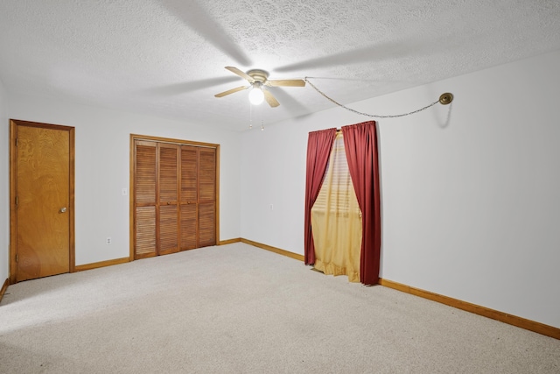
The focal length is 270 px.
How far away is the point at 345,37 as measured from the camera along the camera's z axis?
6.89 ft

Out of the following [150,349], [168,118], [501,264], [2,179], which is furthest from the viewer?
[168,118]

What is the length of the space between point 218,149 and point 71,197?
8.48ft

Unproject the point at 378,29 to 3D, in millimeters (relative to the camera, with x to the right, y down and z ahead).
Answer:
(736, -1178, 1993)

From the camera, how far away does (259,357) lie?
79.0 inches

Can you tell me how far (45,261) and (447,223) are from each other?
5.15 metres

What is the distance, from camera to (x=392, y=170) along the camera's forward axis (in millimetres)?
3354

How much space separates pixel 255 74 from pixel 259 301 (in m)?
2.40

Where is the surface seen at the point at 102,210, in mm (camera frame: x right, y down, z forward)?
(-2760, 368, 4152)

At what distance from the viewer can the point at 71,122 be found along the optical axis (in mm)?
3848

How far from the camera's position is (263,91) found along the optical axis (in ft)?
8.86

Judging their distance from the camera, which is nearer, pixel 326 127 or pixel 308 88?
pixel 308 88

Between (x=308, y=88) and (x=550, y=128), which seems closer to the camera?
(x=550, y=128)

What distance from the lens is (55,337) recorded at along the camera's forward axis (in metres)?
2.24

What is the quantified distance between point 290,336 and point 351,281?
1.55 metres

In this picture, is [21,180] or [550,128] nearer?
[550,128]

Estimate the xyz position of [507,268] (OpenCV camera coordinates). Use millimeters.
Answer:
(2166, 776, 2543)

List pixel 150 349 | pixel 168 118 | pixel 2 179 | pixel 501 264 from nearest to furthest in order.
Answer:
1. pixel 150 349
2. pixel 501 264
3. pixel 2 179
4. pixel 168 118

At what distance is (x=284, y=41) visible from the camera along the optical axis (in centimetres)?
215

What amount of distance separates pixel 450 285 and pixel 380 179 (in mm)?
1407

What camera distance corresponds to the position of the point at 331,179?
12.9ft

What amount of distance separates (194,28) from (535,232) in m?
3.36

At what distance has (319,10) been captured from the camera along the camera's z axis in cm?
178
